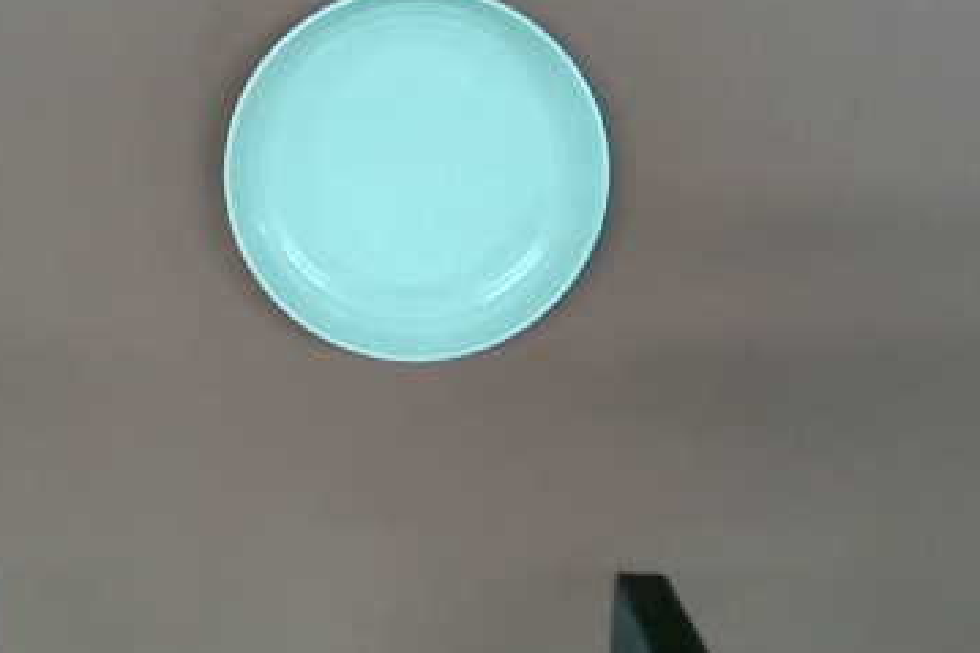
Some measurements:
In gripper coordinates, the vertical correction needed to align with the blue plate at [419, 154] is 4 centimeters up.
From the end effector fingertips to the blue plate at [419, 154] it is 41 centimeters.
